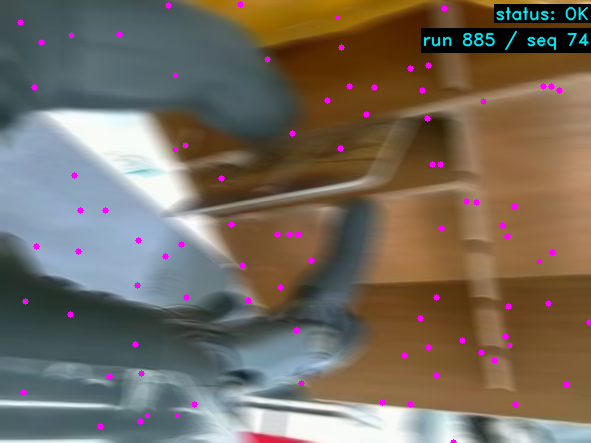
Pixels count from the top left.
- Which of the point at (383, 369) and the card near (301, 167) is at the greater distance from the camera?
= point at (383, 369)
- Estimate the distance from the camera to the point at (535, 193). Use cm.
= 17.2
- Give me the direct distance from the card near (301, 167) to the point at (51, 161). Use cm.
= 183.4
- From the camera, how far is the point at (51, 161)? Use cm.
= 164.8
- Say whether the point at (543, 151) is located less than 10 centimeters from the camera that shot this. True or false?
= false
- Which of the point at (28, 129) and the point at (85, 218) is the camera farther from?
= point at (85, 218)
